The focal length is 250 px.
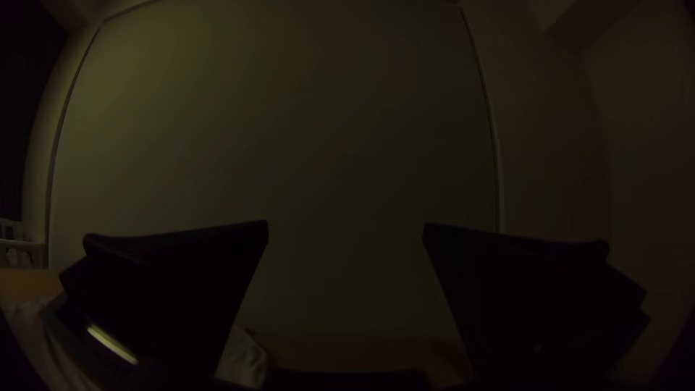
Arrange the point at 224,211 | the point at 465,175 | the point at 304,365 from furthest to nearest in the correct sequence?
1. the point at 465,175
2. the point at 224,211
3. the point at 304,365

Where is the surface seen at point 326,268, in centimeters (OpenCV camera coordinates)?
(-5.0, 25.8, 58.1)

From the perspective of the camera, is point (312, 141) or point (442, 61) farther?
point (442, 61)

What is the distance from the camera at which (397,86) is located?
0.722 m

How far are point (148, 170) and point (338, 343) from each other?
72.2 centimetres

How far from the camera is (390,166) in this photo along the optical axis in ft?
2.166

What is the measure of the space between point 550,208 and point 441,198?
49.1 cm

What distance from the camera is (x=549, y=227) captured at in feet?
2.166

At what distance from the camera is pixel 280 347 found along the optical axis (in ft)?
1.434

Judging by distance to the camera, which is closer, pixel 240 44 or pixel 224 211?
pixel 224 211

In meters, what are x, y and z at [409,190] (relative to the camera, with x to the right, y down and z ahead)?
(0.169, 0.068, 0.650)

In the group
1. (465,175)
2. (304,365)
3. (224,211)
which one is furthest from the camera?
(465,175)

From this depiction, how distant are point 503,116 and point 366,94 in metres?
0.501

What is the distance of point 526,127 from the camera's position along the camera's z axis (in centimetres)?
74.9

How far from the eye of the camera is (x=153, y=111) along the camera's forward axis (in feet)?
2.048

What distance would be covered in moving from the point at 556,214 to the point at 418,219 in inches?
23.72

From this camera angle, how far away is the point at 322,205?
61.8 cm

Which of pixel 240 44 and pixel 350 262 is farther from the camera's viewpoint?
pixel 240 44

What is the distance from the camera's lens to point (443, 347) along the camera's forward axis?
0.546 metres

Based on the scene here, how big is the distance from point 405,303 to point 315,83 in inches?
26.24

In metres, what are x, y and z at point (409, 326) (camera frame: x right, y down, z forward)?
(0.172, 0.441, 0.559)

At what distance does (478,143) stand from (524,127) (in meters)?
0.254

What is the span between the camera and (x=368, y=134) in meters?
0.675
